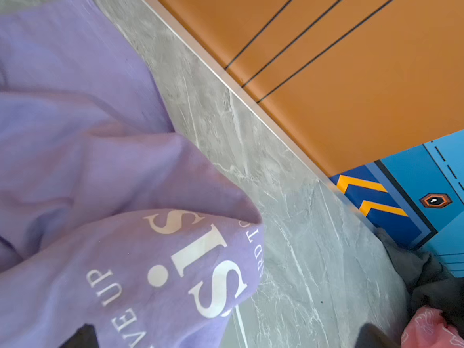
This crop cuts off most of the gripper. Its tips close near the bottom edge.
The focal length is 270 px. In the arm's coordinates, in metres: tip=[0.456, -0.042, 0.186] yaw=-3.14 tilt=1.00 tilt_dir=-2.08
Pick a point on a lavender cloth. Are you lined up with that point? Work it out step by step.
Lavender cloth: pixel (79, 243)
Where the gripper would land if lowered straight down: (156, 326)
Gap right in the image ≈ -0.040 m
Gap up in the image ≈ 0.039 m
Image right, in the arm's axes = (cos(yaw), sin(yaw)) = (cos(-3.14), sin(-3.14)) = (-1.000, -0.002)
Image up, in the arm's axes = (-sin(yaw), cos(yaw)) = (0.002, -1.000)
Move = gap right × image right + gap up × image up = -0.040 × (-1.000, -0.002) + 0.039 × (0.002, -1.000) = (0.040, -0.039) m
New position = tip + move = (0.456, -0.042) + (0.040, -0.039) = (0.496, -0.081) m
Length of the move = √(0.040² + (-0.039)²) = 0.056 m
Lined up (within 0.02 m)? 0.056 ≥ 0.02, so no
